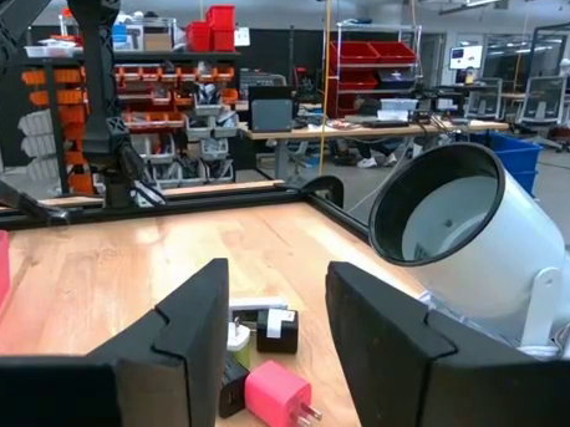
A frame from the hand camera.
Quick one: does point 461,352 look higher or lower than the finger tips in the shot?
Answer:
lower
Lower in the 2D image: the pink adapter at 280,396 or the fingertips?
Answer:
the pink adapter at 280,396
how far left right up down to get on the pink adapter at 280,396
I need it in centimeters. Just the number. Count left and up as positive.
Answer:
[-2.0, -16.8]
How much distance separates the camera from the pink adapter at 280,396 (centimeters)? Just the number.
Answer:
28.0
